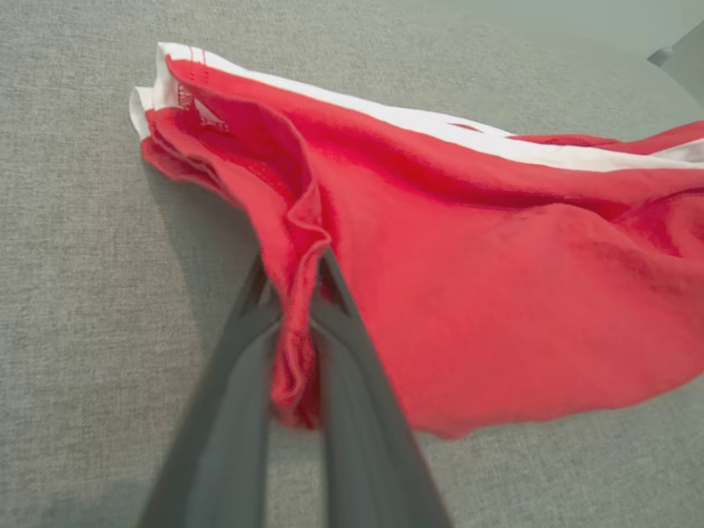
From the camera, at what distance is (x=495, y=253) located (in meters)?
0.18

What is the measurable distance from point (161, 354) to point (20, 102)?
0.11m

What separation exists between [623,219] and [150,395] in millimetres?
229

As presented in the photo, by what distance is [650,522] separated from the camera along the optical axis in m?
0.21

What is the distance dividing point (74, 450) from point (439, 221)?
152 millimetres

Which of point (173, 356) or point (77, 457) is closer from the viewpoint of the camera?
point (77, 457)

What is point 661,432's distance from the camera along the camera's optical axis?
23.0 centimetres

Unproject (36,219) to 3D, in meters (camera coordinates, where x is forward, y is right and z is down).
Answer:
(0.131, -0.106, -0.014)

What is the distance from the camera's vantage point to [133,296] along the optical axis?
5.39 inches

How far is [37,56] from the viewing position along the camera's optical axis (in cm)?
15.6

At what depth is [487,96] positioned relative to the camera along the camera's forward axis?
0.948 feet

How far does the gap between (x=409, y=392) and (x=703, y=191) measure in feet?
0.65

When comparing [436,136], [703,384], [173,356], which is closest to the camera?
[173,356]

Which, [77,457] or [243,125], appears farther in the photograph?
[243,125]

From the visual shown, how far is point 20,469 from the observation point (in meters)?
0.11

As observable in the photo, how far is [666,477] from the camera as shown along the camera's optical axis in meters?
0.22

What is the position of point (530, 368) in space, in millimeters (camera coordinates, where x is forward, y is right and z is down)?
(177, 65, 38)

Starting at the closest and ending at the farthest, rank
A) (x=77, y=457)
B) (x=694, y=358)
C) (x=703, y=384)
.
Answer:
(x=77, y=457)
(x=694, y=358)
(x=703, y=384)

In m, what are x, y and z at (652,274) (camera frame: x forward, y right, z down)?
(0.214, 0.132, 0.004)

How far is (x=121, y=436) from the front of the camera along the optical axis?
122 millimetres

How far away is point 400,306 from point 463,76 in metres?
0.20

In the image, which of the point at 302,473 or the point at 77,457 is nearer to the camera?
the point at 77,457

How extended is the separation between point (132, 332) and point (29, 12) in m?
0.16
